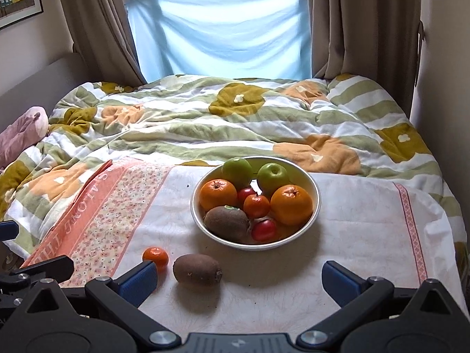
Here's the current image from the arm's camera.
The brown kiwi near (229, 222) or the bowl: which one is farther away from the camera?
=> The bowl.
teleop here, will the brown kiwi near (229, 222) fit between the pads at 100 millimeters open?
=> Yes.
